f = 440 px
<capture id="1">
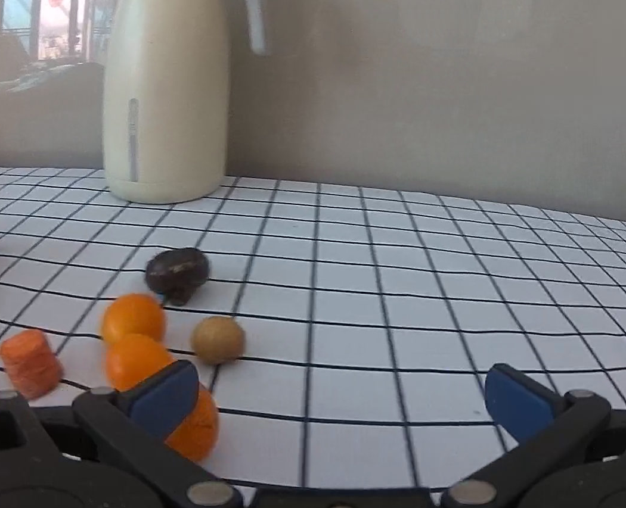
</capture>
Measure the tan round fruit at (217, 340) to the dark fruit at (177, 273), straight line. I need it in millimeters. 62
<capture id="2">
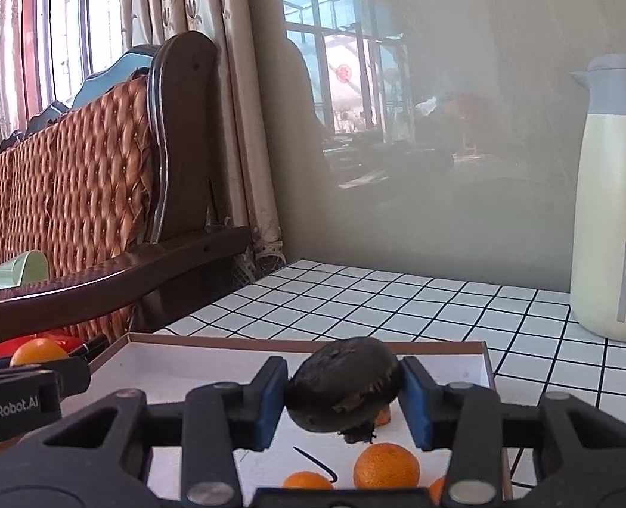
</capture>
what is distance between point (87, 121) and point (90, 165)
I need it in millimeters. 104
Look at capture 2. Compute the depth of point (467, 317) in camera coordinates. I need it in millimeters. 449
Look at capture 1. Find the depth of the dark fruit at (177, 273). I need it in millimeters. 254
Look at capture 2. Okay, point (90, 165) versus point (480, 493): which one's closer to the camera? point (480, 493)
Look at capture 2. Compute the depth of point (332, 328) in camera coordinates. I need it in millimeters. 471
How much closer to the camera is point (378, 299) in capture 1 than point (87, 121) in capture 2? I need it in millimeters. 487
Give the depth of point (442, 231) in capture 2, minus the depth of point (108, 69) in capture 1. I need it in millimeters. 213
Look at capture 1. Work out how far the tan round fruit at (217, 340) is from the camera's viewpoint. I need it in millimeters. 212
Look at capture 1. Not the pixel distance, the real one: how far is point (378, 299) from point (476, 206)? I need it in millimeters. 253
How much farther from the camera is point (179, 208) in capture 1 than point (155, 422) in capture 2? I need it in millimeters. 319
